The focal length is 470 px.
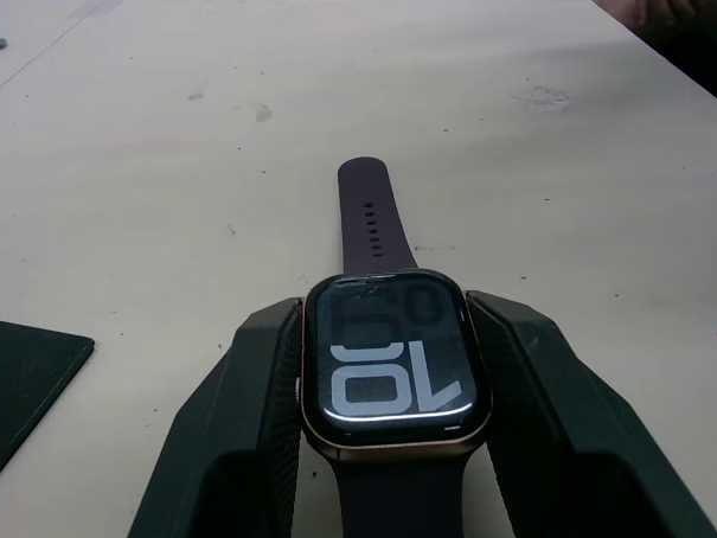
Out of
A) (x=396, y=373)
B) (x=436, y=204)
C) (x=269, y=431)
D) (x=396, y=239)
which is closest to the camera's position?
(x=269, y=431)

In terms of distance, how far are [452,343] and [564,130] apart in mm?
170

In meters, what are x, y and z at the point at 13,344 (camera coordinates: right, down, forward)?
(-0.115, 0.025, 0.151)

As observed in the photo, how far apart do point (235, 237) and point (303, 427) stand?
113 millimetres

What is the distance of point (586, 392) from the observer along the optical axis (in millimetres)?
64

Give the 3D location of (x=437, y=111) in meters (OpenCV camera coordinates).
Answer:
(0.041, -0.082, 0.240)

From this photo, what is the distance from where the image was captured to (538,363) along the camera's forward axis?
2.74 inches

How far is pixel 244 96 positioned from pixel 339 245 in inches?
5.99

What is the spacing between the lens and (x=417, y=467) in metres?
0.079

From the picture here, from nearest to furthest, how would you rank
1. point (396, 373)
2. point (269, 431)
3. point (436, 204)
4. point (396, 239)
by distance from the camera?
point (269, 431)
point (396, 373)
point (396, 239)
point (436, 204)

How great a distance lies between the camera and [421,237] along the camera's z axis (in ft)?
0.557

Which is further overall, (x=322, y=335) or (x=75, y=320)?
(x=75, y=320)

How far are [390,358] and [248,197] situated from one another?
134mm

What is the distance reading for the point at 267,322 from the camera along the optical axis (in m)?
0.086

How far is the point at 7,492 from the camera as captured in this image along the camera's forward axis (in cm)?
11.8

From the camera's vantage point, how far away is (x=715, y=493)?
0.103 meters

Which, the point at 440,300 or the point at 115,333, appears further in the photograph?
the point at 115,333

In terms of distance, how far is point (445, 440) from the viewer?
7.7cm

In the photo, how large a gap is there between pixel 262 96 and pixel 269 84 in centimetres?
1.7

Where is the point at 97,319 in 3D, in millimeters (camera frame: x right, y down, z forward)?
(-91, 18, 159)

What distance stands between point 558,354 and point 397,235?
7.3cm

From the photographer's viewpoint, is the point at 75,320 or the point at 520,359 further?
the point at 75,320

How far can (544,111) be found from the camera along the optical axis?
0.231m
